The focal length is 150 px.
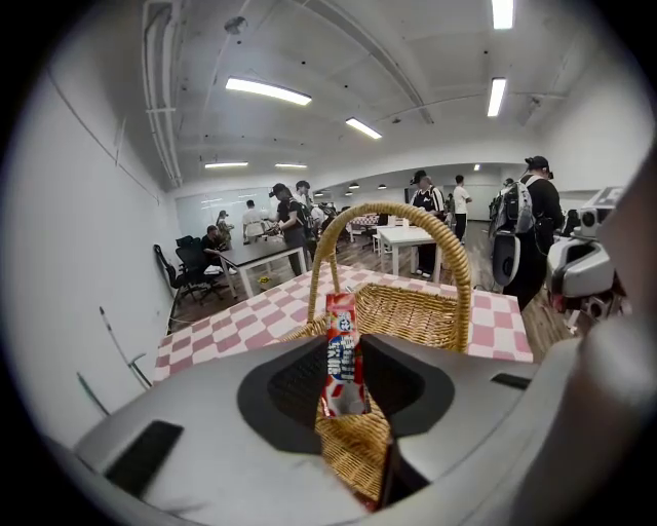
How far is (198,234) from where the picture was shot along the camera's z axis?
142.78 inches

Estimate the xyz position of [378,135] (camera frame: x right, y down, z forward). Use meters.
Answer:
(0.897, -2.909, 3.056)

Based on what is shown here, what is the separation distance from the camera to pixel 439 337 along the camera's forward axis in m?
0.155

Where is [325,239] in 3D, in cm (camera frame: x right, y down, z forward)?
(-1.4, -1.7, 14.5)

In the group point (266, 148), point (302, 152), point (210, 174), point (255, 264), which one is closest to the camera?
point (255, 264)

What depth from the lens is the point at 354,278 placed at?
30.15 inches

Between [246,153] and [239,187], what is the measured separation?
111.8cm

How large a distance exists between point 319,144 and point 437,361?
6.305 m

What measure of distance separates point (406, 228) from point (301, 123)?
401.5cm

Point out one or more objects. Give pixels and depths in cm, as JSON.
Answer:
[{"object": "basket", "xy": [416, 315], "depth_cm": 19.5}, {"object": "packet", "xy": [344, 353], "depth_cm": 10.0}]

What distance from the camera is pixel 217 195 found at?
3851 millimetres

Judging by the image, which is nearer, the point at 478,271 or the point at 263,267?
the point at 478,271

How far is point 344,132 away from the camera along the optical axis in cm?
401.9

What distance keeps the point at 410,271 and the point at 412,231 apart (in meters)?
0.982

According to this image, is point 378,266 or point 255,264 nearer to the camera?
point 255,264

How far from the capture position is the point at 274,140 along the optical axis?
399.0cm

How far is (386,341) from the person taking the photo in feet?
0.277

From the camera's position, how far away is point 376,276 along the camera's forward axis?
75.7 cm
